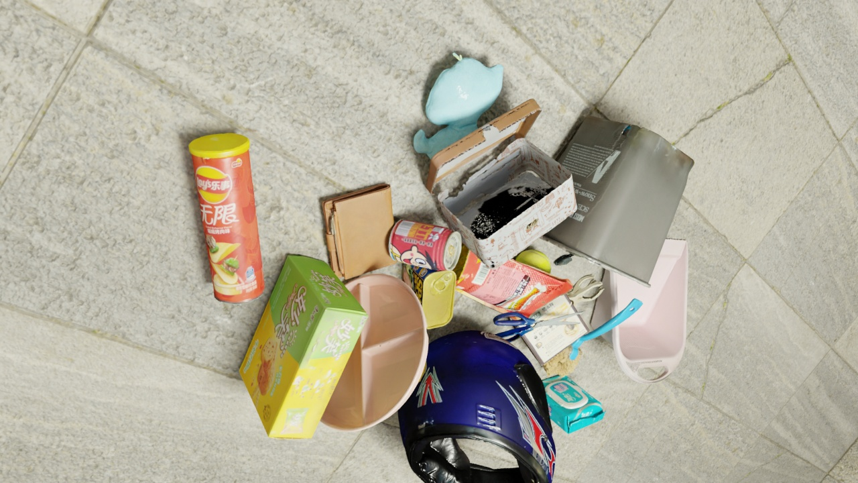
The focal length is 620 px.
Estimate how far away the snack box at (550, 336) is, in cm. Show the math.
Opposite edges: (526, 346), (576, 308)
Real span across the line of sight ≈ 11.5 cm
Apparent span = √((576 − 526)² + (346 − 308)²) = 63 px
Depth = focal length × real span / apparent span = 620 × 11.5 / 63 = 113.2 cm
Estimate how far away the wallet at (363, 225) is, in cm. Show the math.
Opposite edges: (355, 190), (365, 273)
Real span across the line of sight ≈ 12.5 cm
Apparent span = √((365 − 355)² + (273 − 190)²) = 84 px
Depth = focal length × real span / apparent span = 620 × 12.5 / 84 = 92.3 cm
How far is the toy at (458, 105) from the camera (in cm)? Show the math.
Opposite edges: (481, 62), (422, 154)
Real span across the line of sight ≈ 15.6 cm
Apparent span = √((481 − 422)² + (154 − 62)²) = 109 px
Depth = focal length × real span / apparent span = 620 × 15.6 / 109 = 88.7 cm
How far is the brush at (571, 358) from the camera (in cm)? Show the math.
Opposite edges: (547, 376), (642, 305)
Real span across the line of sight ≈ 22.7 cm
Apparent span = √((642 − 547)² + (376 − 305)²) = 119 px
Depth = focal length × real span / apparent span = 620 × 22.7 / 119 = 118.3 cm
